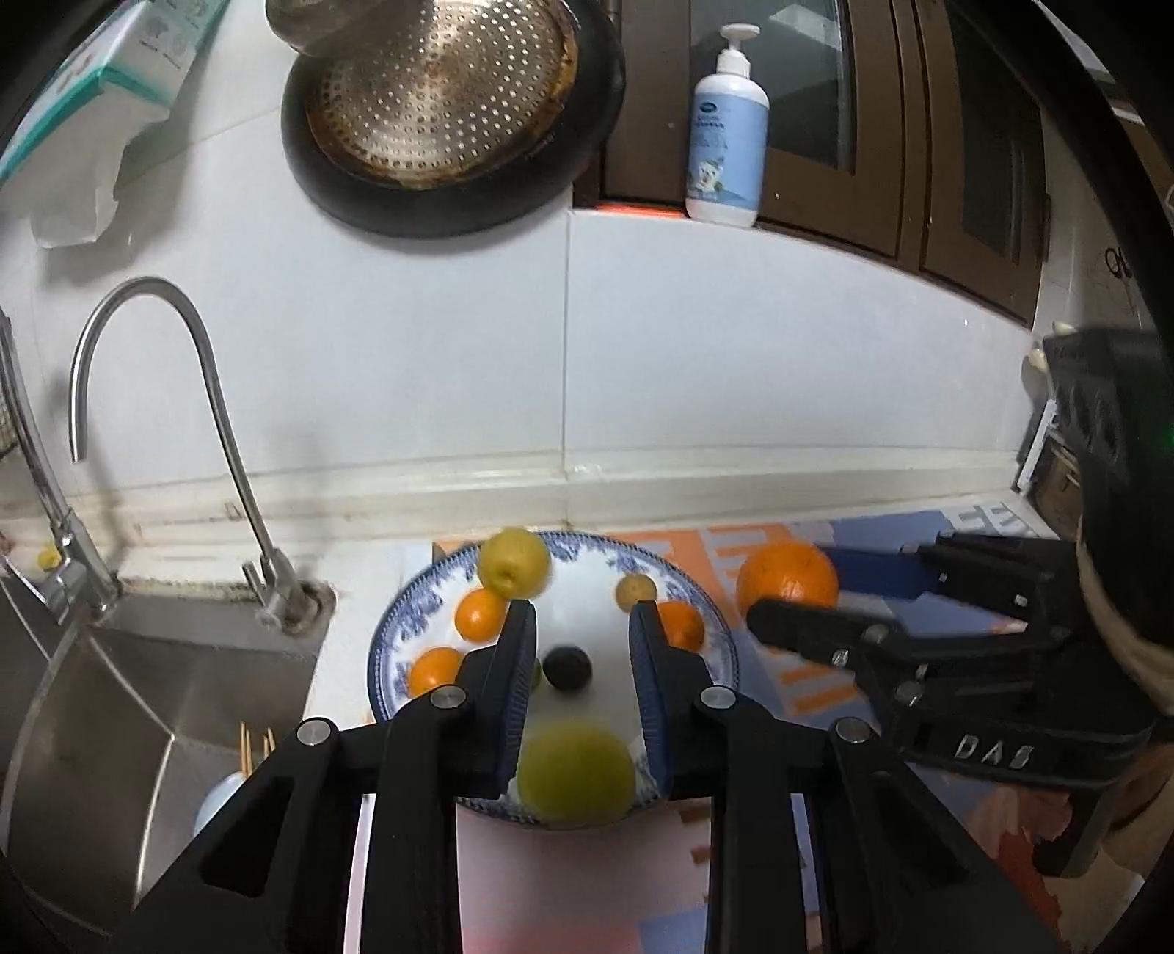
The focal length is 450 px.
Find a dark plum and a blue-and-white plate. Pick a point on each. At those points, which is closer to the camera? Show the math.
Dark plum: at (571, 668), depth ≈ 22.9 cm
Blue-and-white plate: at (412, 610), depth ≈ 27.0 cm
Depths: 22.9 < 27.0
Closer to the camera: dark plum
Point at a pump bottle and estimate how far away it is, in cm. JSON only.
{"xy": [727, 125], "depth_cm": 23.1}
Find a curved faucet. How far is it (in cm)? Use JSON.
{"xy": [221, 412], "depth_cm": 19.5}
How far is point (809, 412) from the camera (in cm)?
36.8
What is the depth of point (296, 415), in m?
0.297
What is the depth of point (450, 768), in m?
0.066
